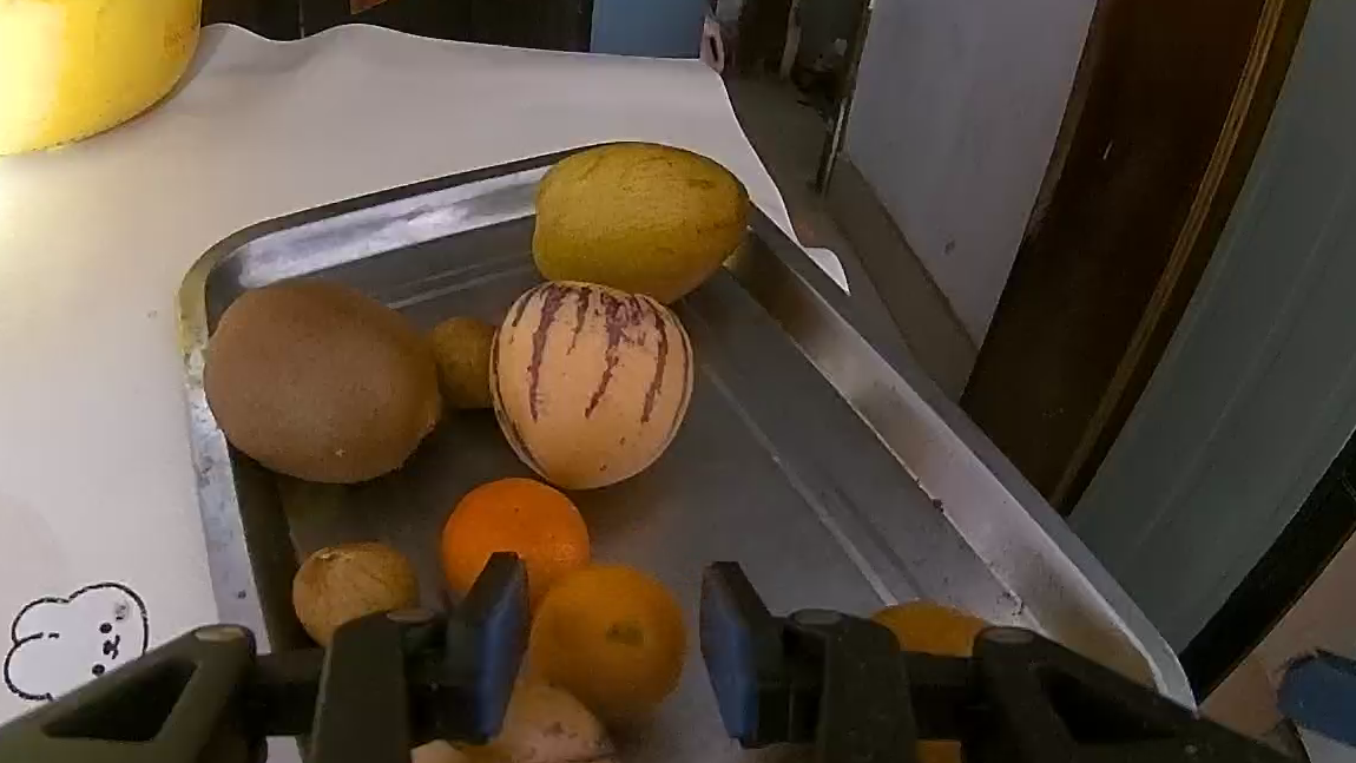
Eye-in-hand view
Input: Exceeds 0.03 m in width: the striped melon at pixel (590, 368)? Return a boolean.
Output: true
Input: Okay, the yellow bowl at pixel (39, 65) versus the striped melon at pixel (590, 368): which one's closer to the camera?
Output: the striped melon
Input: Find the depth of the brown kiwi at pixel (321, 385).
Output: 0.205 m
